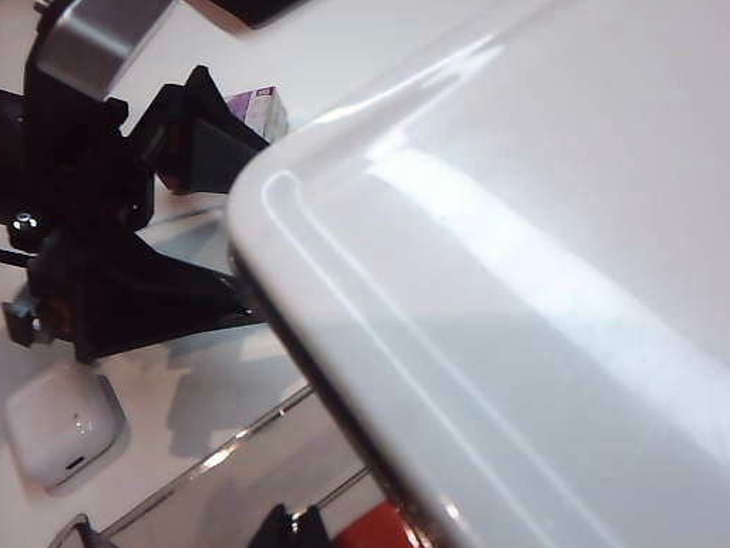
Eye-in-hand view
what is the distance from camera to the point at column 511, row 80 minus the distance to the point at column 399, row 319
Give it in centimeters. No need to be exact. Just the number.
3
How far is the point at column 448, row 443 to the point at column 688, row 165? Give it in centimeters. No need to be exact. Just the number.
6
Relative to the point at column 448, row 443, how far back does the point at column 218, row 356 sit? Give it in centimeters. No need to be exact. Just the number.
23
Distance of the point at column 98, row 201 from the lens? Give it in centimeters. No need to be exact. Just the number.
27
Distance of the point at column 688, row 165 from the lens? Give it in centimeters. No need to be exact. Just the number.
10
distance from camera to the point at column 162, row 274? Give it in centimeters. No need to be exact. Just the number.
25
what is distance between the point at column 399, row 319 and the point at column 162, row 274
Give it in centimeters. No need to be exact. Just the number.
18
